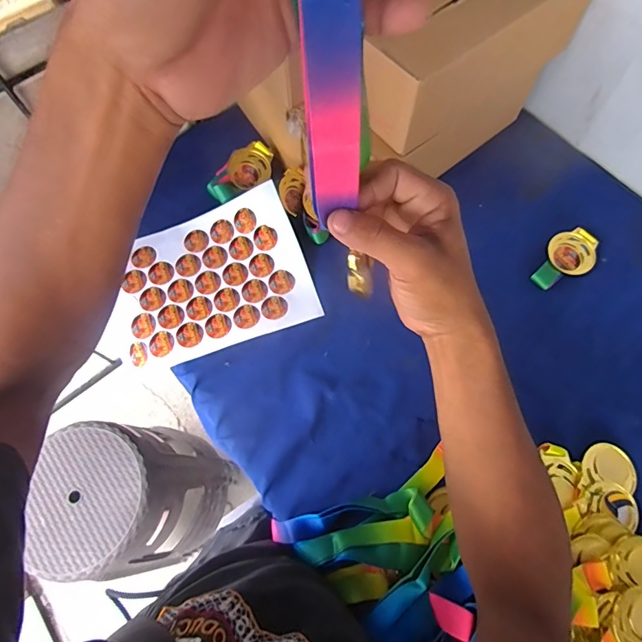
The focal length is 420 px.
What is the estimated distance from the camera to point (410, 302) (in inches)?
10.52

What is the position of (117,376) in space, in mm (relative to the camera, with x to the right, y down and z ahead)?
(-706, 192, 1463)

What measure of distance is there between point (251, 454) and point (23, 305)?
1.097ft

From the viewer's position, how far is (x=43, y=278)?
0.227 metres

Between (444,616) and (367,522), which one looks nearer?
(444,616)

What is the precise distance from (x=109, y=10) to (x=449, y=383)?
273 millimetres

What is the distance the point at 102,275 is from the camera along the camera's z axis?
249 mm

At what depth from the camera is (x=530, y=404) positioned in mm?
509

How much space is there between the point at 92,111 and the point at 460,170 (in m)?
0.598

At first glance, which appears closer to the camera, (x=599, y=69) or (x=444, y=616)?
(x=444, y=616)

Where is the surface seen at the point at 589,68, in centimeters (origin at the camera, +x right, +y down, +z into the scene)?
(37.5, -35.3, 59.0)

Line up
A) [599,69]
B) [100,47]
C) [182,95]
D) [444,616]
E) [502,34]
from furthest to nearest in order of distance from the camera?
[599,69]
[502,34]
[444,616]
[182,95]
[100,47]

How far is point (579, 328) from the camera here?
21.80 inches

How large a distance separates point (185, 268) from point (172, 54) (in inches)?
18.78

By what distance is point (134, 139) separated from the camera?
19.4 centimetres

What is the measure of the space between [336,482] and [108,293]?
34.2cm

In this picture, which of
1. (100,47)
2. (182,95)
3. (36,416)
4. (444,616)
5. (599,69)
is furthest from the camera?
(599,69)

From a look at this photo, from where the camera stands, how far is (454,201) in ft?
0.866

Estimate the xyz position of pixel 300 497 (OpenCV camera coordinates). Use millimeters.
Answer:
(-24, 206, 490)

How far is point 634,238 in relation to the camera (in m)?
0.594

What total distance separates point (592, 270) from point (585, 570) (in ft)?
1.223

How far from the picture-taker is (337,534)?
46.6 cm

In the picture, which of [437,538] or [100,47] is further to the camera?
[437,538]
